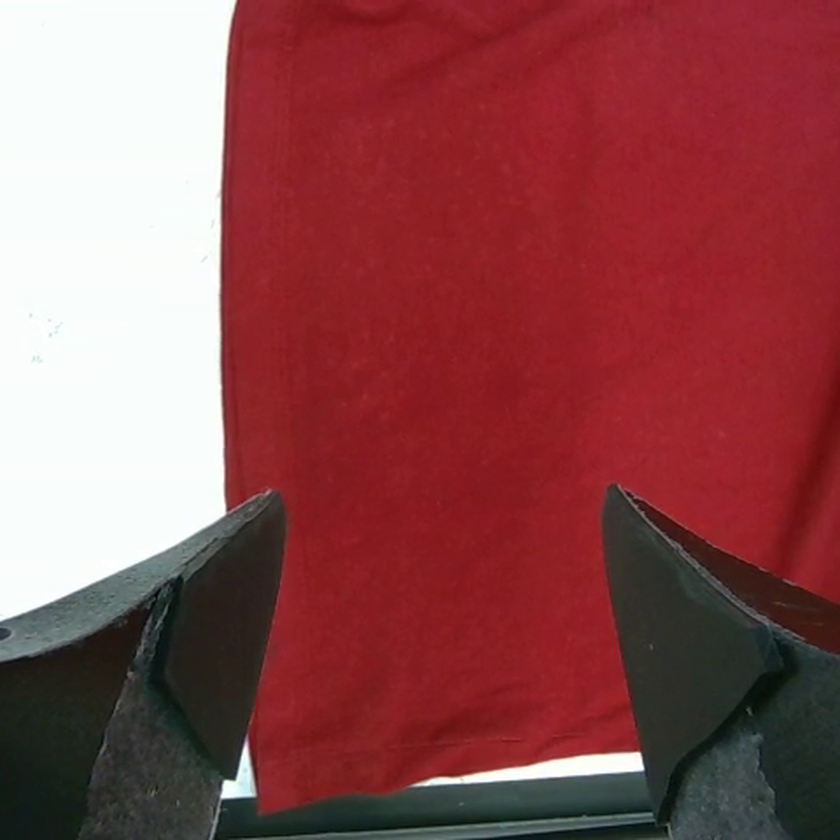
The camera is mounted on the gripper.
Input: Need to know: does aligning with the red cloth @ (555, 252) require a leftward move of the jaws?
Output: no
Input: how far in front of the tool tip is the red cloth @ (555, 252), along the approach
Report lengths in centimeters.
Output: about 20 centimeters
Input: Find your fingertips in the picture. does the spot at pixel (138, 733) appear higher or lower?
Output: lower
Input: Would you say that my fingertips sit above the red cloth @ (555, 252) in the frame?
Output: no
